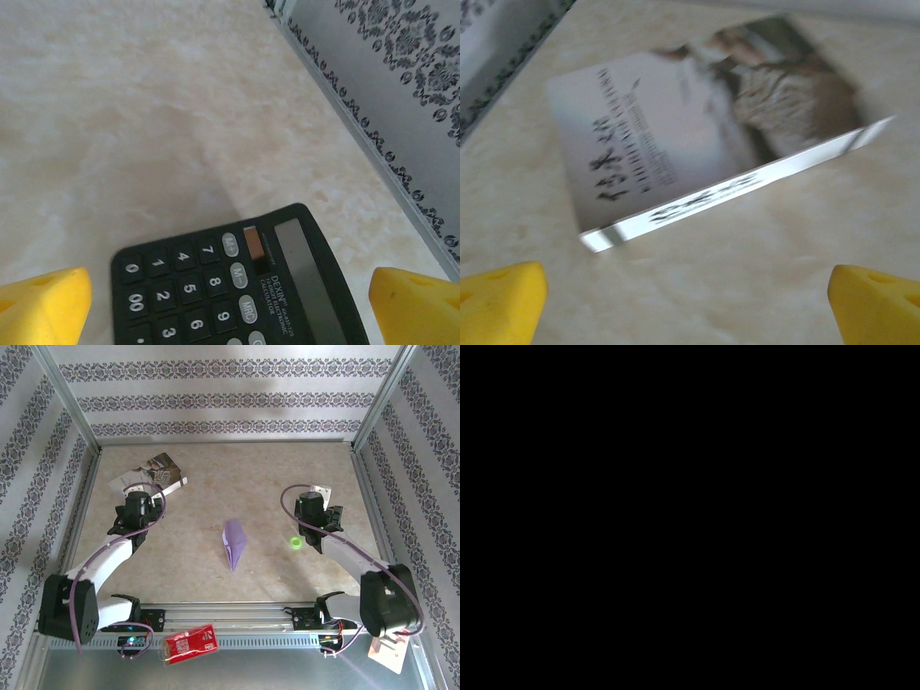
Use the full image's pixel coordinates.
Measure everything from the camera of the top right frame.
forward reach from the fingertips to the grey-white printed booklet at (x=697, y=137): 15.7 cm
